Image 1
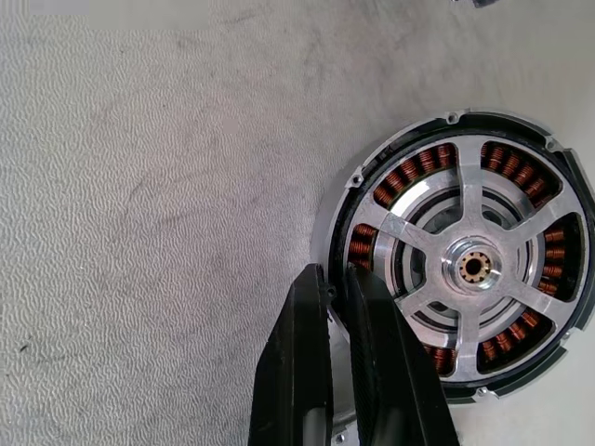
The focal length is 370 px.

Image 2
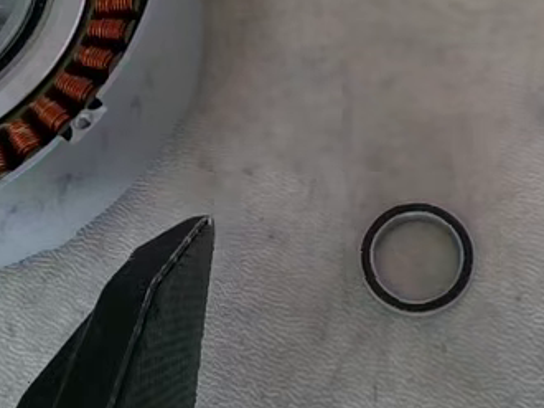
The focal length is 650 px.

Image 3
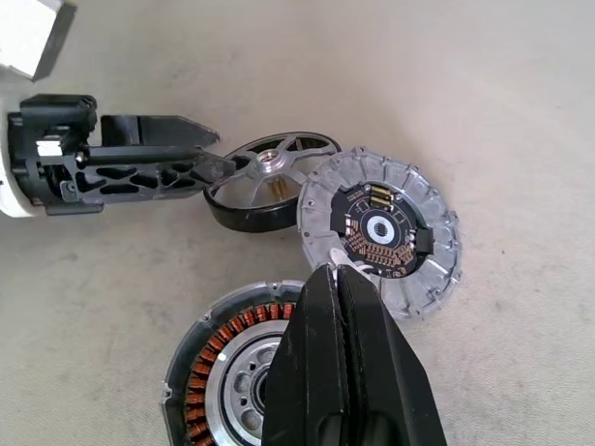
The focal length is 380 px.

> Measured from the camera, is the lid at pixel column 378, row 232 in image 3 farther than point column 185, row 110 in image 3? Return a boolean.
false
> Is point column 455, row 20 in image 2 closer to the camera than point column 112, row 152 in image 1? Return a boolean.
false
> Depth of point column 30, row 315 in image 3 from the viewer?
approx. 20.6 cm
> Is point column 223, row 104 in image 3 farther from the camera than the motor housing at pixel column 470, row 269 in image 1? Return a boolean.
true
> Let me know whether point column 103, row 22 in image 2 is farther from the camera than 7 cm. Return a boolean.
true
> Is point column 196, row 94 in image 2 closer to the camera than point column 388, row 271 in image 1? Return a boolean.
false
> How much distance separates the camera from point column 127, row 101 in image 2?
approx. 10.8 cm
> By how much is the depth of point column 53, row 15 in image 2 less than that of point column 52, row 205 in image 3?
7.8 cm
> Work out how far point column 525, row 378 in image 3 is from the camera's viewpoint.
approx. 16.7 cm
